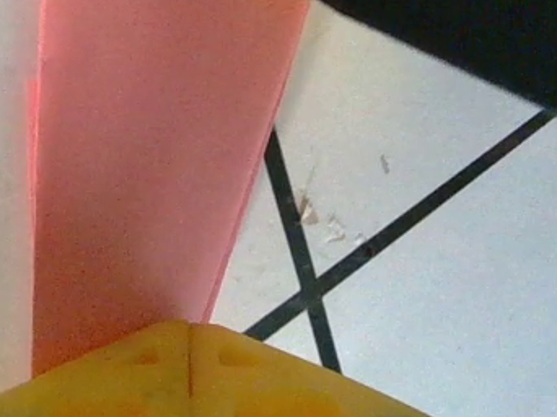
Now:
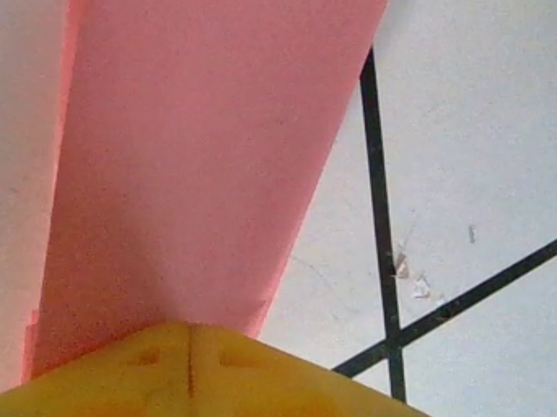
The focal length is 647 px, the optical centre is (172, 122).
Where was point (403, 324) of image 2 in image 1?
[319, 272]
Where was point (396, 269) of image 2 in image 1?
[301, 215]
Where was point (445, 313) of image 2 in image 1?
[366, 252]
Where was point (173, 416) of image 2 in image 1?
on the gripper
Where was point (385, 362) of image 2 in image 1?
[304, 314]
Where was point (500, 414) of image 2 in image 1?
[446, 344]
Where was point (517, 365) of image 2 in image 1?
[456, 291]
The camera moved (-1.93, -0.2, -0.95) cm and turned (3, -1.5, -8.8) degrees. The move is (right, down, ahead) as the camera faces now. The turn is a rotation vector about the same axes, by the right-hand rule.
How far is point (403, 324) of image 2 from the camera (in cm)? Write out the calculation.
Match in image 1: (319, 272)
Lens distortion: small
Corrected for the turn = (319, 272) rotated by (-3, 1.5, 8.8) degrees = (311, 332)
Shift in x = 311 − 403 = -92 px
Pixels from centre = 311 − 172 = 139 px
Depth = (focal length × move right − pixels from centre × move ahead) / shift = (647 × (-1.93) − 139 × (-0.95)) / (-92) = (-1248.71 − (-132.05)) / (-92) = -1116.66 / (-92) = 12.1 cm
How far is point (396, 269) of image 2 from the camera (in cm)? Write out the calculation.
Match in image 1: (301, 215)
Lens distortion: small
Corrected for the turn = (301, 215) rotated by (-3, 1.5, 8.8) degrees = (301, 271)
Shift in x = 301 − 396 = -95 px
Pixels from centre = 301 − 172 = 129 px
Depth = (focal length × move right − pixels from centre × move ahead) / shift = (647 × (-1.93) − 129 × (-0.95)) / (-95) = (-1248.71 − (-122.55)) / (-95) = -1126.16 / (-95) = 11.9 cm
